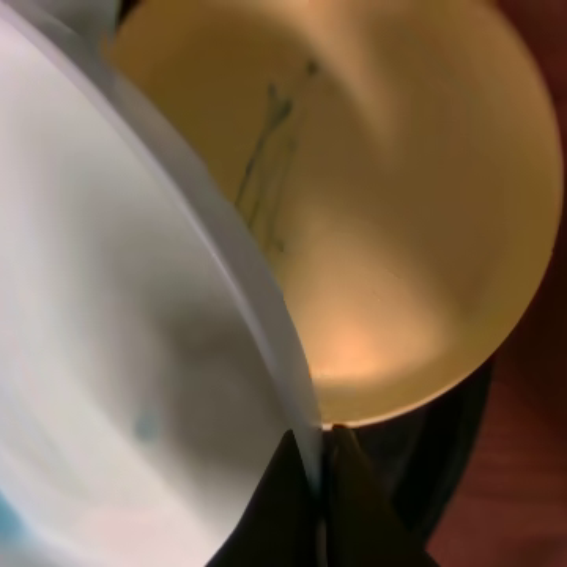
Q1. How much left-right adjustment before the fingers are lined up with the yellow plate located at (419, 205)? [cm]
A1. 4.6 centimeters to the right

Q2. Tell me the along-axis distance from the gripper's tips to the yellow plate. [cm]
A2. 13.0 centimeters

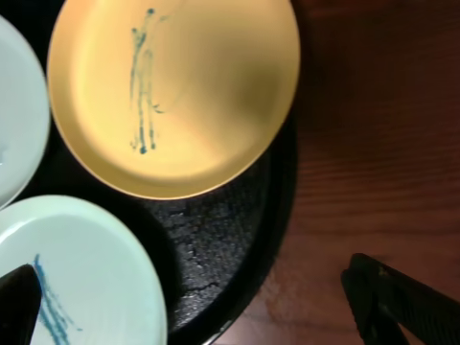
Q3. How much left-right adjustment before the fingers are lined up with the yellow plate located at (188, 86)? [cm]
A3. 0.2 centimeters to the right

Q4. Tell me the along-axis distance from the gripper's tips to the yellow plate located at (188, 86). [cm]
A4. 15.9 centimeters

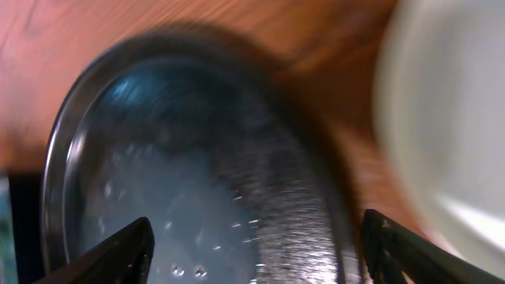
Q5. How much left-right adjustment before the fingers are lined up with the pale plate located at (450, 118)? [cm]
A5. 10.0 centimeters to the right

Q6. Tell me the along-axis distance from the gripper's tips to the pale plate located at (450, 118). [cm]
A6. 4.9 centimeters

